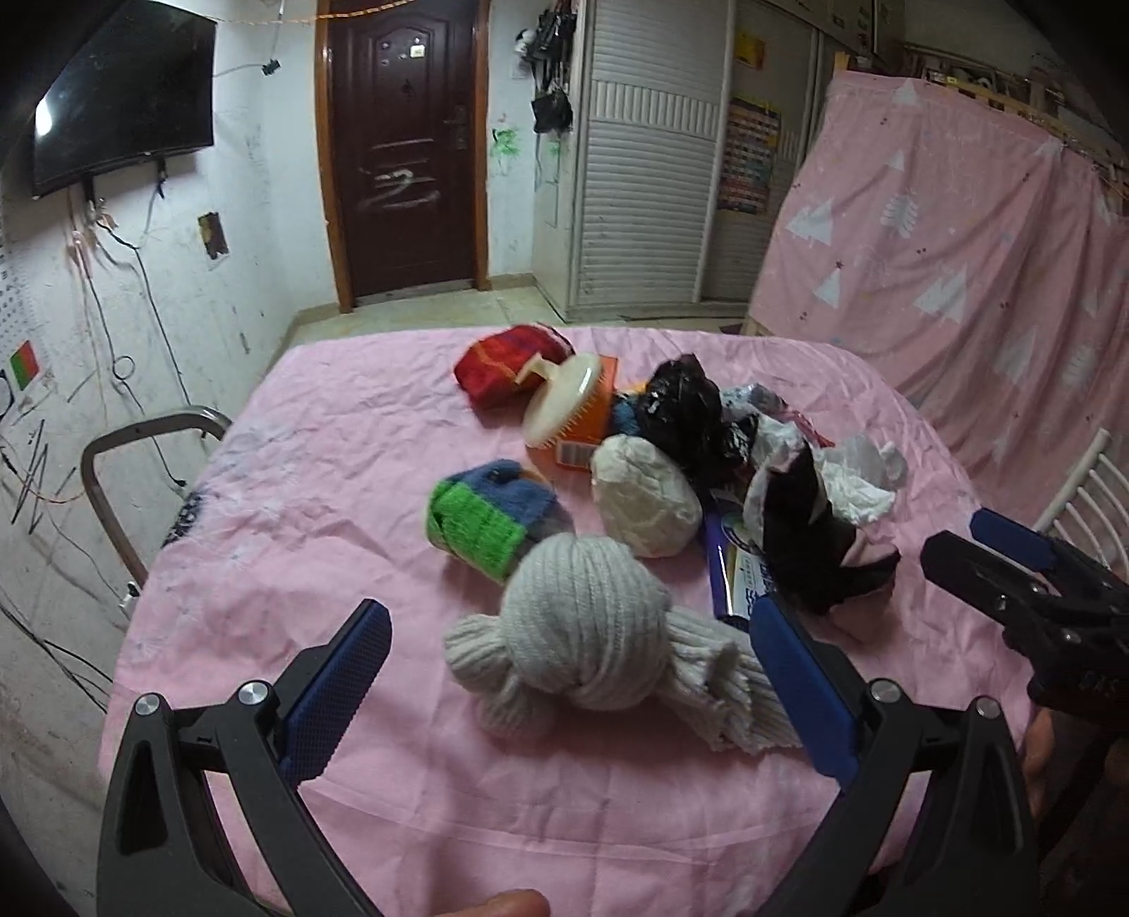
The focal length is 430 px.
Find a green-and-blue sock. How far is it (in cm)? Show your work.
Position in the image: (487, 518)
Endpoints: (447, 552), (539, 479)
Apparent size = sqrt((539 - 447)**2 + (552 - 479)**2) = 117 px
True size ~ 4.7 cm
Distance from the camera = focal length * true size / apparent size = 430 * 4.7 / 117 = 17.3 cm
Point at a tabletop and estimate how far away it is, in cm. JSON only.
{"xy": [296, 451], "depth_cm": 22.9}
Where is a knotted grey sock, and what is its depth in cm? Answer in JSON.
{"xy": [585, 648], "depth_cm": 11.3}
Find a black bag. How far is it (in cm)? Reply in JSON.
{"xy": [681, 417], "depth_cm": 19.7}
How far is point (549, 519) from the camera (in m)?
0.166
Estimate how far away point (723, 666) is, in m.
0.120
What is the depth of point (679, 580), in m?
0.184
